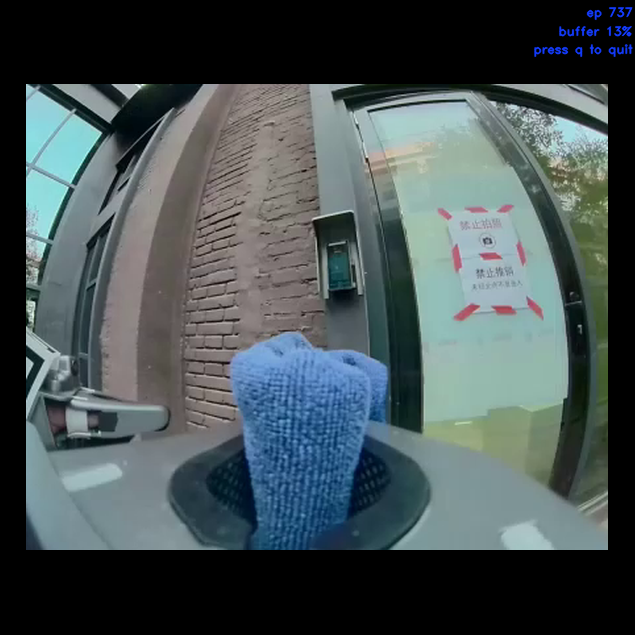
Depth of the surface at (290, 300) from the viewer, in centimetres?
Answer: about 78.5cm
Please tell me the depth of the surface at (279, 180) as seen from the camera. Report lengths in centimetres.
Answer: about 90.6cm
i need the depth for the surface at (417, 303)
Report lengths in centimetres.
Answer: about 70.0cm
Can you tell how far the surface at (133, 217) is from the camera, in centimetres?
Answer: about 95.5cm
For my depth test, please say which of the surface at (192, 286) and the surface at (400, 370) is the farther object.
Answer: the surface at (192, 286)
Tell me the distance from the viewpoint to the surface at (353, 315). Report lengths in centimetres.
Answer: about 58.8cm
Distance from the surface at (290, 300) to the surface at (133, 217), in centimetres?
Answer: about 129.7cm
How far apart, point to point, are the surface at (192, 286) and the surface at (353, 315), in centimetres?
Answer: about 88.5cm
